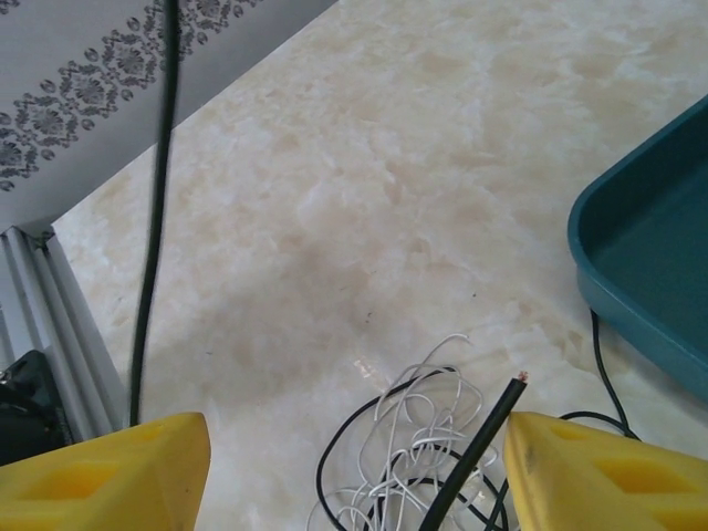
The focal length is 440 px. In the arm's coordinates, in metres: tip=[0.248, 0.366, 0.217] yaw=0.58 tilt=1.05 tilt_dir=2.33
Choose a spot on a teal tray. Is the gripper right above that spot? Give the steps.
Teal tray: pixel (637, 224)
Spot straight below the gripper: (458, 505)
Error right in the image ≈ 0.148 m
Error up in the image ≈ 0.170 m
Image right, in the arm's axes = (cos(yaw), sin(yaw)) = (cos(0.58), sin(0.58)) = (0.836, 0.548)
Image up, in the arm's axes = (-sin(yaw), cos(yaw)) = (-0.548, 0.836)
Move = error right · image right + error up · image up = 0.148 · (0.836, 0.548) + 0.170 · (-0.548, 0.836) = (0.031, 0.223) m
Goal = tip + move = (0.248, 0.366) + (0.031, 0.223) = (0.279, 0.589) m
Length of the move = √(0.031² + 0.223²) = 0.225 m
Lined up (within 0.02 m)? 0.225 ≥ 0.02, so no
